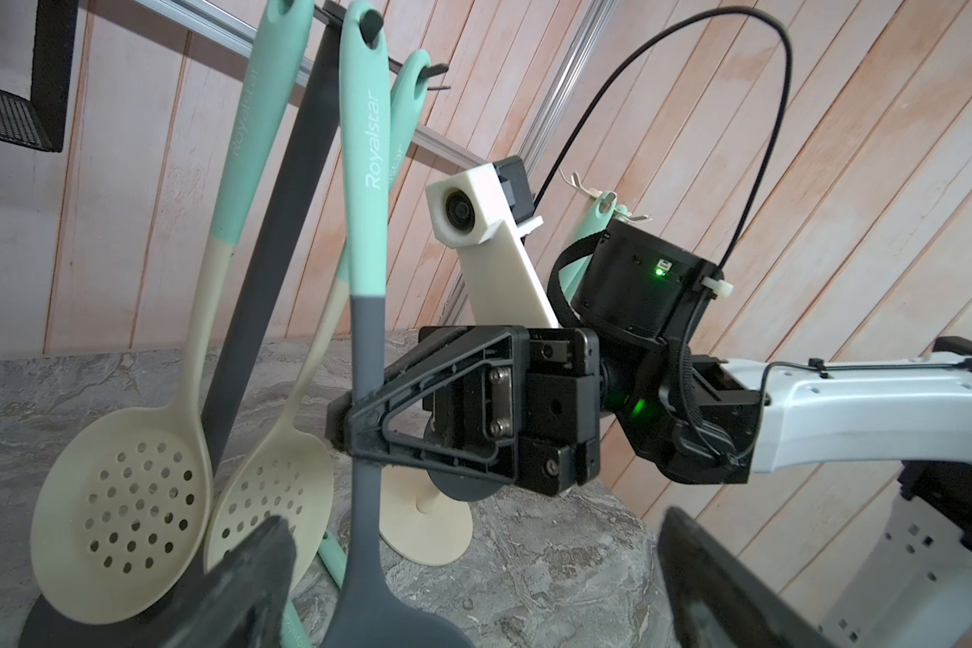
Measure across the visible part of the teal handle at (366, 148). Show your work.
Physical size ≈ 1.7 cm
Opposite edges: (342, 150), (389, 148)
Apparent size = √((389 − 342)² + (150 − 148)²) = 47 px
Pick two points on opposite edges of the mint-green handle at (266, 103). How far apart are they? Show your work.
Physical size ≈ 1.8 cm
Opposite edges: (240, 96), (284, 109)
Apparent size = √((284 − 240)² + (109 − 96)²) = 46 px
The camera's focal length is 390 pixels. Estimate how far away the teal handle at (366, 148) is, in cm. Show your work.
Depth = focal length × physical size / apparent size = 390 × 1.7 / 47 = 14.1 cm
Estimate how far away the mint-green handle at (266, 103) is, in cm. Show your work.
Depth = focal length × physical size / apparent size = 390 × 1.8 / 46 = 15.3 cm
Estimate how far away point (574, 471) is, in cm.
16.4
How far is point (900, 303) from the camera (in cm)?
57.8
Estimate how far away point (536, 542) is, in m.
0.54
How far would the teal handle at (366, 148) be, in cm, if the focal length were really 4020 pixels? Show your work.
Depth = focal length × physical size / apparent size = 4020 × 1.7 / 47 = 145.4 cm
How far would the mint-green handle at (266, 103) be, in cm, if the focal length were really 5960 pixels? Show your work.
Depth = focal length × physical size / apparent size = 5960 × 1.8 / 46 = 233.2 cm
